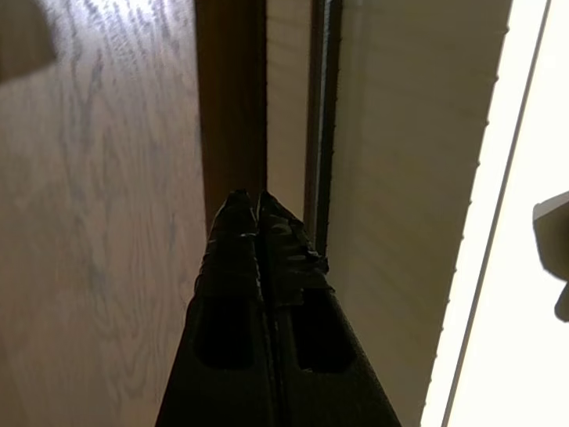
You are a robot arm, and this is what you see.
The scene depth at the point at (169, 201) is 67.2 centimetres.
Measured in 3D, the distance from the point at (84, 18) to the point at (49, 367) is 48.3 centimetres.
Relative to the camera, the point at (49, 367) sits at a depth of 69.2 centimetres.
The point at (127, 222) is at a depth of 65.7 centimetres.
The point at (242, 23) lies at a distance from the point at (150, 23) of about 11.0 centimetres.
